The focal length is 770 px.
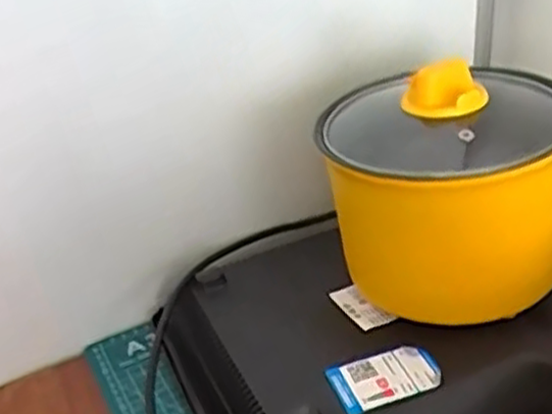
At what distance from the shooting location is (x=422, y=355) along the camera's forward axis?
1.600ft

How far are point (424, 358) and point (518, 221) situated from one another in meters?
0.10

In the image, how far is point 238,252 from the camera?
26.03 inches

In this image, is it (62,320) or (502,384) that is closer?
(502,384)

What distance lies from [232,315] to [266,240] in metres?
0.10

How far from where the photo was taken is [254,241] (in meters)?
0.68

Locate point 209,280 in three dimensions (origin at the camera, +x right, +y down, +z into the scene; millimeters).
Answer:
(-52, 58, 603)

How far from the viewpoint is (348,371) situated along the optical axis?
48.9 centimetres

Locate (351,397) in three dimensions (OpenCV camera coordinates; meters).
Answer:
(0.046, 0.116, 0.467)

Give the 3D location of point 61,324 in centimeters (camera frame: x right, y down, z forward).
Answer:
(-23.4, 12.9, 84.9)

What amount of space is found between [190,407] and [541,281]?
26.2 cm

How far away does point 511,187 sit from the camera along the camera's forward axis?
1.467 ft

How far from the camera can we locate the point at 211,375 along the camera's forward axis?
0.55 m

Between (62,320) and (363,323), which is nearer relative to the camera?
(363,323)

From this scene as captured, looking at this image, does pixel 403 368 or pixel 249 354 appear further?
pixel 249 354

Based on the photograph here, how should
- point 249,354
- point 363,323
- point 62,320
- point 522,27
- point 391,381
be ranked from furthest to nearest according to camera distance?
point 62,320 > point 522,27 > point 249,354 > point 363,323 > point 391,381

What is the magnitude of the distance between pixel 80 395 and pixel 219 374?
126 millimetres

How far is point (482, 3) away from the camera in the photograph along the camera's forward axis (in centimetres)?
68.6

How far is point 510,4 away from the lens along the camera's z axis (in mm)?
709

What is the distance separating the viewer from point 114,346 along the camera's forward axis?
65.0 centimetres

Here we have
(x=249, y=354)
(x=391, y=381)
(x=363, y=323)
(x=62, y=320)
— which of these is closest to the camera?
(x=391, y=381)

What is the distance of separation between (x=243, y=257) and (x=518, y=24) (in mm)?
343

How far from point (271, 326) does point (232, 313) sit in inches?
1.34
